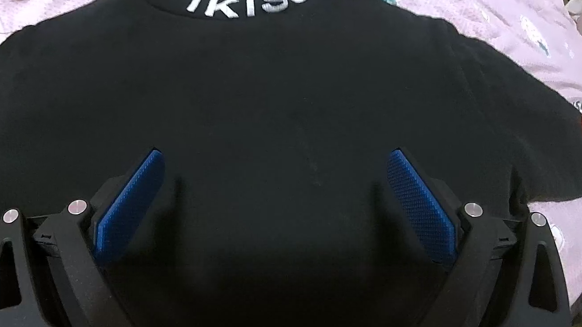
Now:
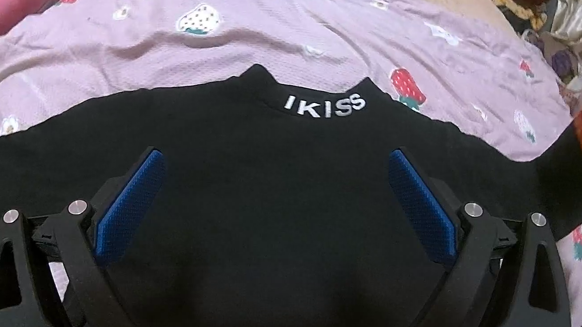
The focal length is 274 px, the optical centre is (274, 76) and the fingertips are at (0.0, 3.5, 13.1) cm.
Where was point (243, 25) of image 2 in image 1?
out of view
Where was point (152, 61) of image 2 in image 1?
out of view
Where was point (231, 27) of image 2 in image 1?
out of view
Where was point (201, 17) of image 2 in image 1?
out of view
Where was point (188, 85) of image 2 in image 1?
[74, 9]
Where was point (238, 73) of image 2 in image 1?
out of view
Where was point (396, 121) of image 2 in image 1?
[364, 16]
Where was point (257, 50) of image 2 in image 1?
out of view
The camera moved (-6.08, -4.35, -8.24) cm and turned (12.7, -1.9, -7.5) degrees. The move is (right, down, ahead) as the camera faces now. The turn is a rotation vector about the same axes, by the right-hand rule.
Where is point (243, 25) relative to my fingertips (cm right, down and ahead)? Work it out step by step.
Same point in image 1: out of view, so can't triangulate
Depth ~ 34.0 cm
Right of the camera ~ -3.8 cm
Down from the camera ~ -6.5 cm
Offset = (right, down, depth) - fingertips = (-3.8, -6.5, 34.0) - (0.0, 3.5, 13.1) = (-3.8, -10.0, 20.9) cm
Between the fingers? no
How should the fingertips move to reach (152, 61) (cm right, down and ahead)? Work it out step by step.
Same point in image 1: out of view, so can't triangulate
Depth ~ 28.5 cm
Right of the camera ~ -13.7 cm
Down from the camera ~ -1.7 cm
Offset = (right, down, depth) - fingertips = (-13.7, -1.7, 28.5) - (0.0, 3.5, 13.1) = (-13.7, -5.2, 15.4) cm
Between the fingers? no
